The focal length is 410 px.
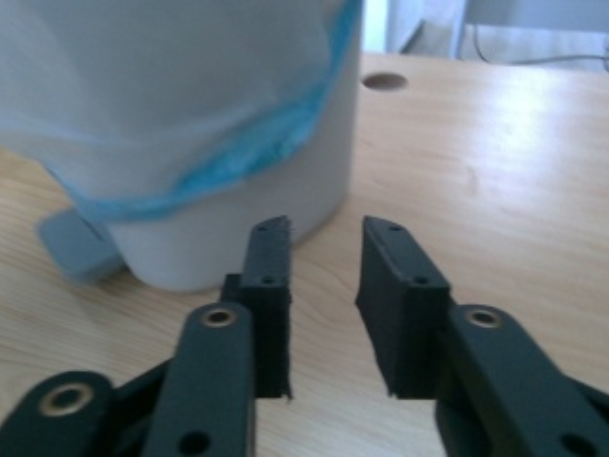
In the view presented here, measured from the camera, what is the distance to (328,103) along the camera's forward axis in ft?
0.724

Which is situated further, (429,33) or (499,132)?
(429,33)

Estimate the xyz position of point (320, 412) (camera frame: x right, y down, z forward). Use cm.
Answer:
(0.7, 8.6, 19.3)

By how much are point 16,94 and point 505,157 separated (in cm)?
32.9

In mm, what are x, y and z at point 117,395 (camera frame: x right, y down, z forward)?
(-28, 25, 60)

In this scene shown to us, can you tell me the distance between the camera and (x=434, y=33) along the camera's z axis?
7.434 feet

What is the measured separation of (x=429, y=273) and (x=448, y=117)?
0.349 m

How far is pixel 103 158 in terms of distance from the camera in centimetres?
16.8

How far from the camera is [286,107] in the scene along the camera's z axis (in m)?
0.190

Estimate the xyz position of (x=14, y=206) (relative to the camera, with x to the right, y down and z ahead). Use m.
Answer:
(-0.235, -0.018, 0.323)

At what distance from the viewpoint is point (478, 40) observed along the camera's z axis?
83.00 inches

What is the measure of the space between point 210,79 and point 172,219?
74mm

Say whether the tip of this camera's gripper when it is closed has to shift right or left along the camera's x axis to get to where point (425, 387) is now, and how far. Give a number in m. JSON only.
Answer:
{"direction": "right", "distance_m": 0.019}

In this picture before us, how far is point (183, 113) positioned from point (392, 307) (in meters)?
0.121

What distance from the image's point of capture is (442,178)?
1.053ft

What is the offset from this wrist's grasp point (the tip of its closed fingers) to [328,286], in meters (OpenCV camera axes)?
(0.009, 0.026, 0.135)

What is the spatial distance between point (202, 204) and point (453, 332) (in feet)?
0.503

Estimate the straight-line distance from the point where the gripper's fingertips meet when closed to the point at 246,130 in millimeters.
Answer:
93

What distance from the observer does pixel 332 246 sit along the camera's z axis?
0.272 meters

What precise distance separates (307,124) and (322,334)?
110 mm

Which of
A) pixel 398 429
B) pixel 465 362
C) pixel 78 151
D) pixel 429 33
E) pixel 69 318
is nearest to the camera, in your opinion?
pixel 465 362

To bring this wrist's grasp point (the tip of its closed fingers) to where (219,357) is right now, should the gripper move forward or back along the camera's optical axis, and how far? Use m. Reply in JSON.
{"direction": "back", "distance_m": 0.051}

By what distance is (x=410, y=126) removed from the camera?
1.248ft

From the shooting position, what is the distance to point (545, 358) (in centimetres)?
6.2

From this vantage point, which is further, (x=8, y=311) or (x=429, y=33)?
(x=429, y=33)

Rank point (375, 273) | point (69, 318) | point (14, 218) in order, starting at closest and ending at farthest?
1. point (375, 273)
2. point (69, 318)
3. point (14, 218)
